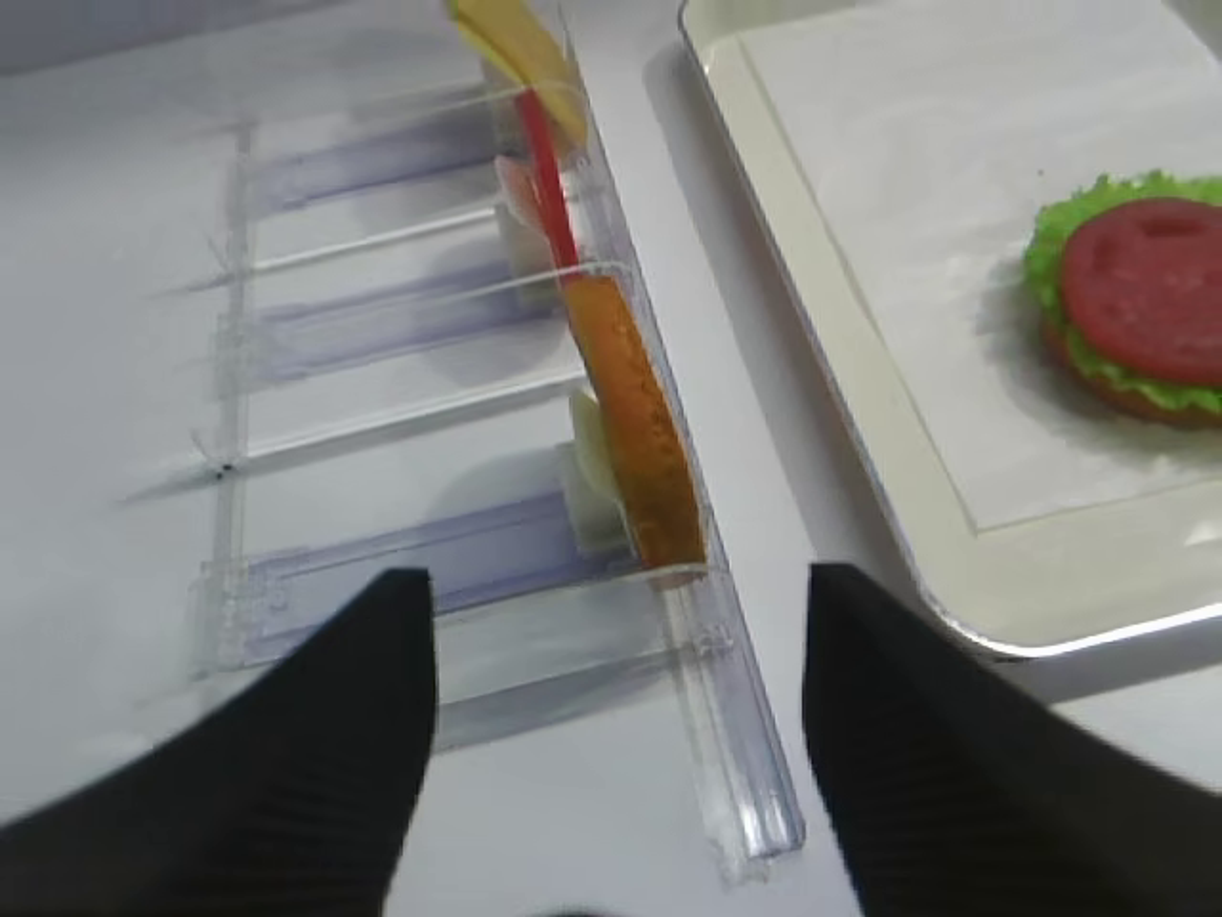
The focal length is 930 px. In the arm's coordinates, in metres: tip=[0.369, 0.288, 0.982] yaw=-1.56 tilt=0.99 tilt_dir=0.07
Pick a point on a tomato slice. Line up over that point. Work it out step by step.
Tomato slice: at (1142, 262)
Going straight down, the gripper lands at: (678, 875)
Error right in the picture: about 0.178 m
Error up in the picture: about 0.189 m
Picture right, in the arm's axes = (cos(yaw), sin(yaw)) = (cos(-1.56), sin(-1.56)) = (0.011, -1.000)
Picture up, in the arm's axes = (-sin(yaw), cos(yaw)) = (1.000, 0.011)
Move = error right * picture right + error up * picture up = 0.178 * (0.011, -1.000) + 0.189 * (1.000, 0.011) = (0.191, -0.176) m
New position = tip + move = (0.369, 0.288) + (0.191, -0.176) = (0.560, 0.112) m
Distance to move = sqrt(0.191^2 + (-0.176)^2) = 0.260 m
Lined up before the move (within 0.02 m)? 0.260 >= 0.02, so no
